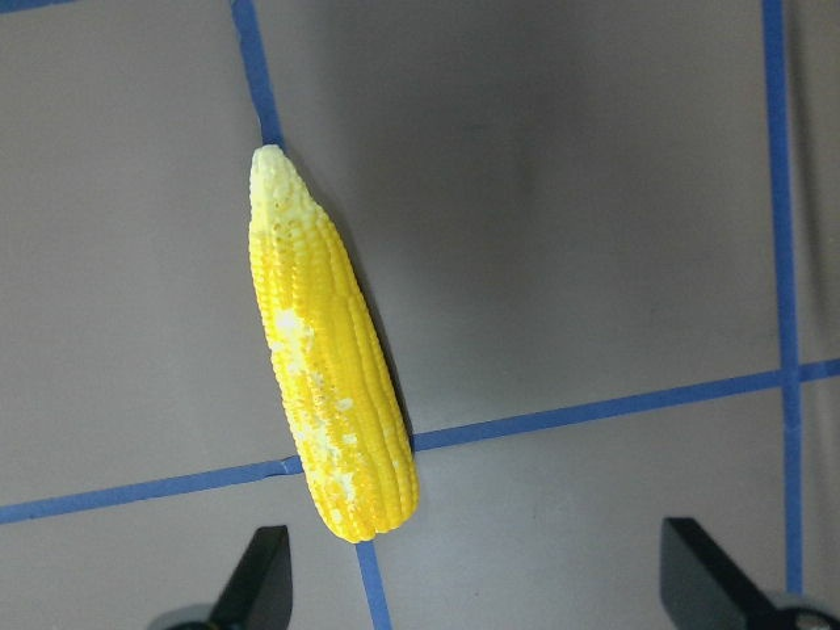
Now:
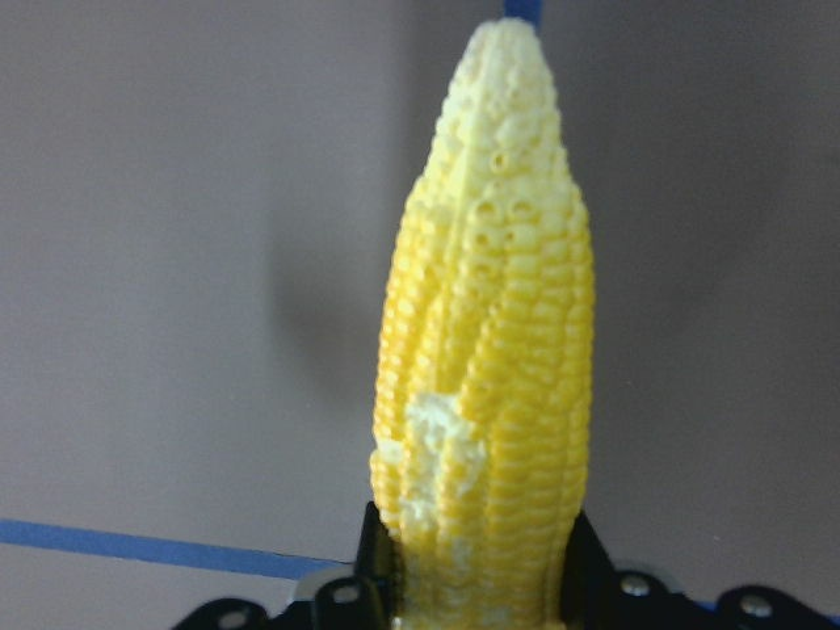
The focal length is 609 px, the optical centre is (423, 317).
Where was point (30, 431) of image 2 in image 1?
[57, 432]
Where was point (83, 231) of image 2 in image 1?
[54, 292]
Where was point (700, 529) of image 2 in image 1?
[498, 368]
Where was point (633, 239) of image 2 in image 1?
[384, 199]
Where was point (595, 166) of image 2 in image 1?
[345, 163]
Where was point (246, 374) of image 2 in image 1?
[181, 353]
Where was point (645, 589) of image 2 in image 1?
on the gripper
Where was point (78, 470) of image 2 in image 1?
[94, 449]
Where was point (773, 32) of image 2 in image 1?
[417, 58]
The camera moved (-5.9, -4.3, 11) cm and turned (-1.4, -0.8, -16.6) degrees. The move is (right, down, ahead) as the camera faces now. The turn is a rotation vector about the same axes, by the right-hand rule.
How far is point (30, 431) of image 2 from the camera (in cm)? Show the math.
Same point in image 1: (57, 432)
Lens distortion: small
Without the rotation = (57, 432) rotated by (1.4, 0.8, 16.6) degrees = (54, 309)
Disparity in y = 309 − 431 = -122 px
Pixels from centre = 309 − 317 = -8 px
Depth = (focal length × move down − pixels from centre × move ahead) / disparity = (609 × (-4.3) − (-8) × 11) / (-122) = (-2618.7 − (-88)) / (-122) = -2530.7 / (-122) = 20.7 cm
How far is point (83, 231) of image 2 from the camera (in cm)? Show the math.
Same point in image 1: (54, 292)
Lens distortion: small
Without the rotation = (54, 292) rotated by (1.4, 0.8, 16.6) degrees = (89, 175)
Disparity in y = 175 − 231 = -56 px
Pixels from centre = 175 − 317 = -142 px
Depth = (focal length × move down − pixels from centre × move ahead) / disparity = (609 × (-4.3) − (-142) × 11) / (-56) = (-2618.7 − (-1562)) / (-56) = -1056.7 / (-56) = 18.9 cm
